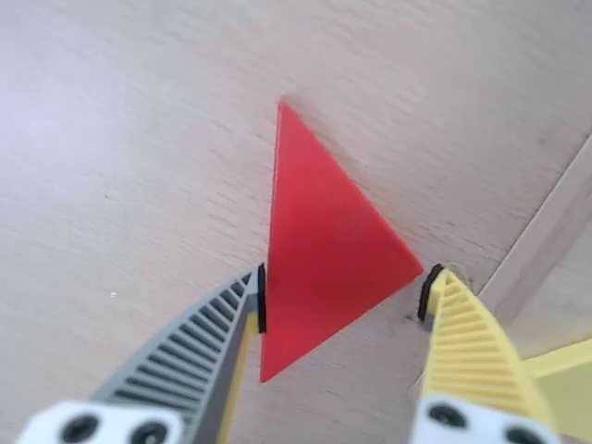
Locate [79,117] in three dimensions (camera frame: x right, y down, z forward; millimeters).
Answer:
(-57, -27, 117)

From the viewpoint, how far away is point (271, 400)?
0.160m

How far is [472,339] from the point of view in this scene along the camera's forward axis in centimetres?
9.5

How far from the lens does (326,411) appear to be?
0.532 ft

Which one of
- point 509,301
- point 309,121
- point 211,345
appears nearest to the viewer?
point 211,345

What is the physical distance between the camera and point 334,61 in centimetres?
11.4

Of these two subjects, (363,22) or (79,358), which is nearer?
(363,22)

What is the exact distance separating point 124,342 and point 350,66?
0.379ft

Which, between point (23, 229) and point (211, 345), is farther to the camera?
point (23, 229)

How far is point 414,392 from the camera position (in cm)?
15.9

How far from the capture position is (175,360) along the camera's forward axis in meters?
0.088

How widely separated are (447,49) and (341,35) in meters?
0.029

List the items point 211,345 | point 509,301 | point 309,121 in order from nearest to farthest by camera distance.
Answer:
point 211,345 → point 309,121 → point 509,301

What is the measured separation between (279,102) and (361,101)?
0.90 inches

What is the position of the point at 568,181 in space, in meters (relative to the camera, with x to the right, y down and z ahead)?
(0.085, -0.011, 0.127)

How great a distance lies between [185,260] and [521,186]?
106mm

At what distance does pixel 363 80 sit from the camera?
0.116m

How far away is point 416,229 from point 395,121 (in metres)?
0.035

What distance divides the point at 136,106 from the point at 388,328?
0.108 m

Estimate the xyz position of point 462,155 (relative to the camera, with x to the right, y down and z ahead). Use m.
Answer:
(0.052, -0.018, 0.124)

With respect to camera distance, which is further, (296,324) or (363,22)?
(296,324)

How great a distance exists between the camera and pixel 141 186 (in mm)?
125

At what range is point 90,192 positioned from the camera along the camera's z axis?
4.92 inches
